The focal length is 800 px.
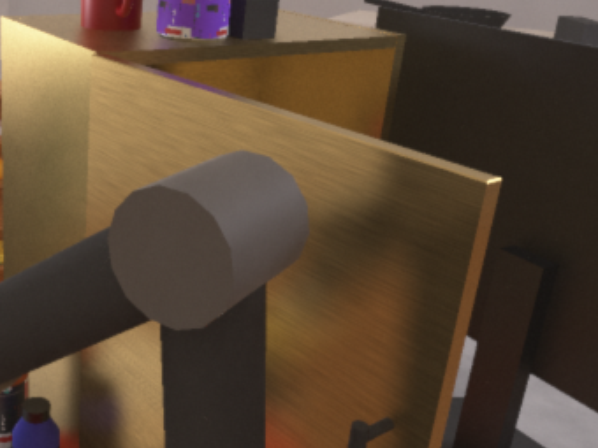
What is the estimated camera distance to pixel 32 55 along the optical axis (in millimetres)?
800

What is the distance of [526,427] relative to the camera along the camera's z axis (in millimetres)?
1136

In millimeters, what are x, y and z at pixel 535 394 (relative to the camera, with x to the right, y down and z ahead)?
(318, 237, 1219)

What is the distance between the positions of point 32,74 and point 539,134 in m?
0.54

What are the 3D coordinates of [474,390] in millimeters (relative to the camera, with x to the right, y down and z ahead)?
(196, 194, 1002)

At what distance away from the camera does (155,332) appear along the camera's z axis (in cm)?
70.0

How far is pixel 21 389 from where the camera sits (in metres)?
0.84

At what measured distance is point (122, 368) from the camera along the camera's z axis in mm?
751

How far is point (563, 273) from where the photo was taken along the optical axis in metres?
0.92

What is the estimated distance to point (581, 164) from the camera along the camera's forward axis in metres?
0.89

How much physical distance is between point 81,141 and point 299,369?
1.053 feet

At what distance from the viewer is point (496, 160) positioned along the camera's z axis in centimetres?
96.2

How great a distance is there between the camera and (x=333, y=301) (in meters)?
0.55

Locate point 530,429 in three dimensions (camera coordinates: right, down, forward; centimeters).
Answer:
(28.9, 26.6, 113.4)
